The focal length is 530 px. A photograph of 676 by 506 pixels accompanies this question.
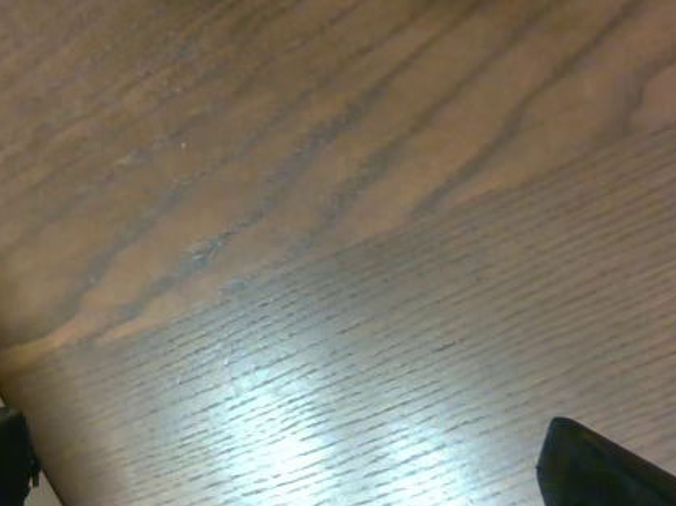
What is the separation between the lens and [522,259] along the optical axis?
20.4cm

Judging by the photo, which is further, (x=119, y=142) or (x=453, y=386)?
(x=453, y=386)

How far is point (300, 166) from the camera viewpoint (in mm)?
197

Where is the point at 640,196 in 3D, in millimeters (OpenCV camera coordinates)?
(105, -20, 197)

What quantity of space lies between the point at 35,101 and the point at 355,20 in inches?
4.92

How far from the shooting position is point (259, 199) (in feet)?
0.658

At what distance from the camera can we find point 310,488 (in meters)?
0.232

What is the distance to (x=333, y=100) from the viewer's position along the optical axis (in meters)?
0.191

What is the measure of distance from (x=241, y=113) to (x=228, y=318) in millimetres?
81

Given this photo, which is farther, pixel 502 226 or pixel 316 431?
pixel 316 431

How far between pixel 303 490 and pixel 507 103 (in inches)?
7.03

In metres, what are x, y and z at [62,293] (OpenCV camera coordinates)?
(-0.117, 0.017, 0.212)

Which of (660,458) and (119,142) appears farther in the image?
(660,458)

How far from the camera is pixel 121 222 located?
0.204 metres

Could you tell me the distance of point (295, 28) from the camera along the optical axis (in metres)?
0.186

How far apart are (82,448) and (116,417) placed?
0.084 feet

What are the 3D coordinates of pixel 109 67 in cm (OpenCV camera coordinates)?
(-8.5, -6.9, 19.0)

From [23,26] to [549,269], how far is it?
0.216 metres

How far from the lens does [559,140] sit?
19.3cm

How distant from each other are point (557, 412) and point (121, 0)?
0.751 ft

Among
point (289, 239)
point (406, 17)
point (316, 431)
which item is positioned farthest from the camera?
point (316, 431)

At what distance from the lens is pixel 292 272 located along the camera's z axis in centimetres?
20.8

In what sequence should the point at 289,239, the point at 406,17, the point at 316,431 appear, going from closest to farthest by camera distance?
the point at 406,17 → the point at 289,239 → the point at 316,431
